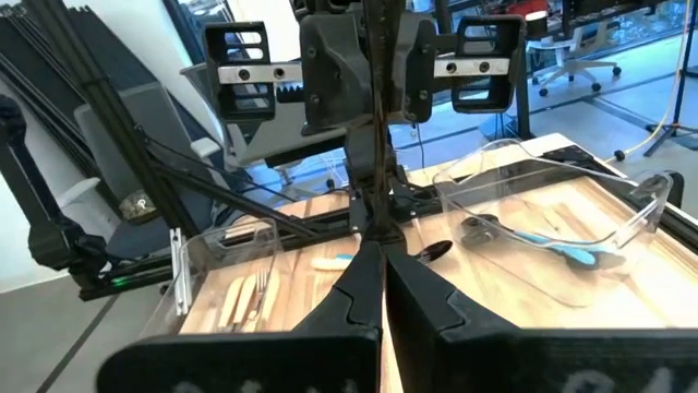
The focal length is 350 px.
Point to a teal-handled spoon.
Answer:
(540, 239)

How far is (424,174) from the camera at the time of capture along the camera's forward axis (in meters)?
0.76

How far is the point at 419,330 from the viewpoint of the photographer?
0.226 ft

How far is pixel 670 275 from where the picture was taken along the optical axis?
407 millimetres

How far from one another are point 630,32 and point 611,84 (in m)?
0.69

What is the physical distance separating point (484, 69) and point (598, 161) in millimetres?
528

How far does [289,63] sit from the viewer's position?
20.6 cm

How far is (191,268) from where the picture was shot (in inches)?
25.50

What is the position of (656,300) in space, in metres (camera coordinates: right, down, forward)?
(0.332, 0.116, 0.388)

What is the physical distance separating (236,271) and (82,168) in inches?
103.83

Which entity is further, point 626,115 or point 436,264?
point 626,115

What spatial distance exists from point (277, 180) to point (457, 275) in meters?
2.45

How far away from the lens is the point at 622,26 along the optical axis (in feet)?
10.32

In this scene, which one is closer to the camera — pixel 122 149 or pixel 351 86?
pixel 351 86

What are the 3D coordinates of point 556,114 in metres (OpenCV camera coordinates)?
(1.595, -0.654, 2.791)

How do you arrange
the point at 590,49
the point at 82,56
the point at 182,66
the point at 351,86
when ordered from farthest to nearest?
the point at 182,66 > the point at 590,49 > the point at 82,56 > the point at 351,86

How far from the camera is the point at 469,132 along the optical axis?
2862 mm

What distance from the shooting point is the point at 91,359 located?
1.87 m
